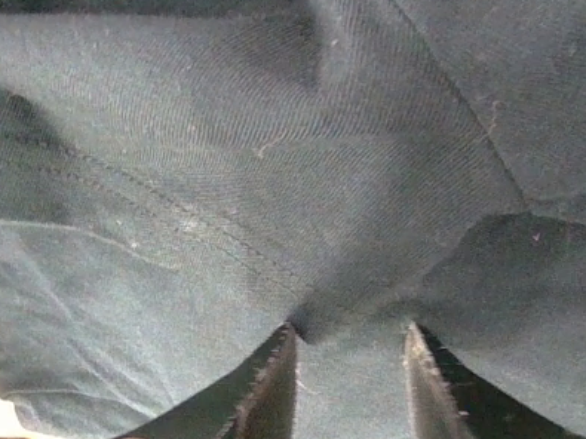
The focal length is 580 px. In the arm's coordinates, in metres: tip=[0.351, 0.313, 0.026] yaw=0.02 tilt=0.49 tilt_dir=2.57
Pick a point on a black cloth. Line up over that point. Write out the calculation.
Black cloth: at (533, 132)
Going straight down, the gripper lands at: (354, 335)
Offset right in the image ≈ 0.037 m
Offset up in the image ≈ 0.063 m
Image right, in the arm's axes = (cos(yaw), sin(yaw)) = (cos(0.02), sin(0.02)) = (1.000, 0.020)
Image up, in the arm's axes = (-sin(yaw), cos(yaw)) = (-0.020, 1.000)
Move = offset right * image right + offset up * image up = 0.037 * (1.000, 0.020) + 0.063 * (-0.020, 1.000) = (0.036, 0.064) m
Target = tip + move = (0.351, 0.313) + (0.036, 0.064) = (0.387, 0.377) m
Length of the move = sqrt(0.036^2 + 0.064^2) = 0.073 m
Already lined up (within 0.02 m)? 0.073 >= 0.02, so no
